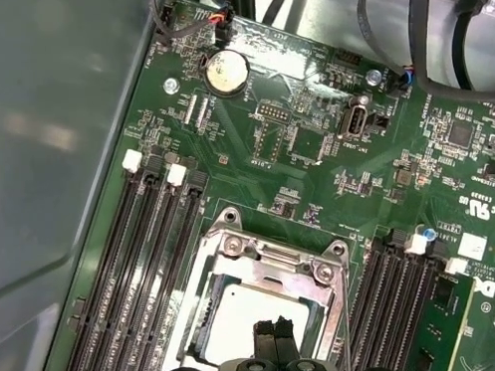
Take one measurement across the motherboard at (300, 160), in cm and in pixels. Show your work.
Actual size: about 15.3 cm
Edge pixels: (300, 38), (300, 351)
Size in pixels = 351 - 38 = 313 px
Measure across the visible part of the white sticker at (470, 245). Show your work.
Actual size: about 1.3 cm
Edge pixels: (460, 243), (484, 250)
Size in pixels = sqrt((484 - 460)^2 + (250 - 243)^2) = 25 px
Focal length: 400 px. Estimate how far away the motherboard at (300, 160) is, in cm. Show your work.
Distance from the camera = focal length * actual size / size in pixels = 400 * 15.3 / 313 = 19.6 cm
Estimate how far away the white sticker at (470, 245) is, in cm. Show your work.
Distance from the camera = focal length * actual size / size in pixels = 400 * 1.3 / 25 = 20.8 cm
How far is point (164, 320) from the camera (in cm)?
18.8
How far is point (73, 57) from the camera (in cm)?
12.6
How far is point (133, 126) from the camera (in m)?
0.191
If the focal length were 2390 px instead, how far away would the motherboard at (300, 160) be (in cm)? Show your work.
Distance from the camera = focal length * actual size / size in pixels = 2390 * 15.3 / 313 = 116.8 cm
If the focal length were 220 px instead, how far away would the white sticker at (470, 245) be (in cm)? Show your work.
Distance from the camera = focal length * actual size / size in pixels = 220 * 1.3 / 25 = 11.4 cm
